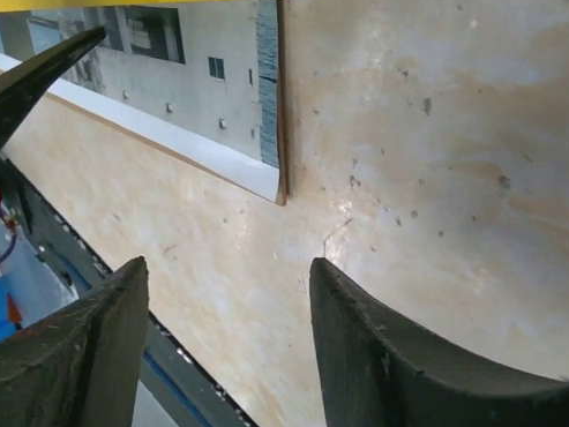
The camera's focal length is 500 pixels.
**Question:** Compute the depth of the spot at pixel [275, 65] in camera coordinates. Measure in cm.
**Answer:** 17.6 cm

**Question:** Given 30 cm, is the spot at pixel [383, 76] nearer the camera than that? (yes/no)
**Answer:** Yes

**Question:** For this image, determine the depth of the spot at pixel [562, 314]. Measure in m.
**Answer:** 0.144 m

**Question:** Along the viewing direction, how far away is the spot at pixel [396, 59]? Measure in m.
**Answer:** 0.145 m

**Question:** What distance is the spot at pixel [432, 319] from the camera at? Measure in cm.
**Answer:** 18.0 cm

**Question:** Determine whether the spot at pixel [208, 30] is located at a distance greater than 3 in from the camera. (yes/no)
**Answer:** Yes

